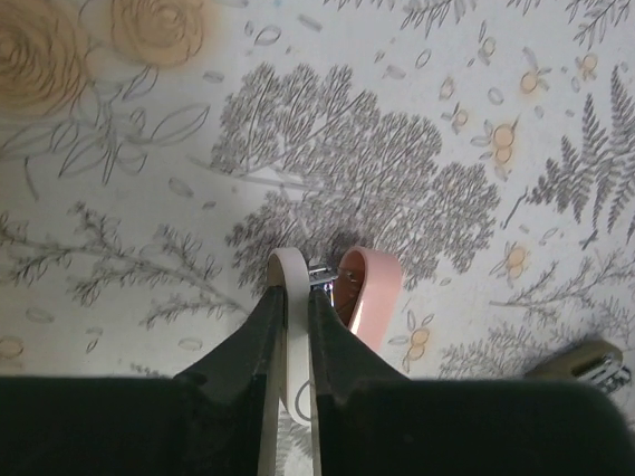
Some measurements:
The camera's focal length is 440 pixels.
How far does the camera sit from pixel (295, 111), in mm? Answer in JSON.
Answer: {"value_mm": 151}
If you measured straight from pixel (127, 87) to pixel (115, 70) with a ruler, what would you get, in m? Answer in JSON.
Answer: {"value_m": 0.006}
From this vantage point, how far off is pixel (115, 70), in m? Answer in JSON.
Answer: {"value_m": 0.127}
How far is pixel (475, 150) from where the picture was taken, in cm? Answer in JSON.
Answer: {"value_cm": 18.3}
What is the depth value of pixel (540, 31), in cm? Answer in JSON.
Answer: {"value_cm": 17.8}
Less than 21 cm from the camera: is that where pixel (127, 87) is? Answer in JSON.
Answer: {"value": true}
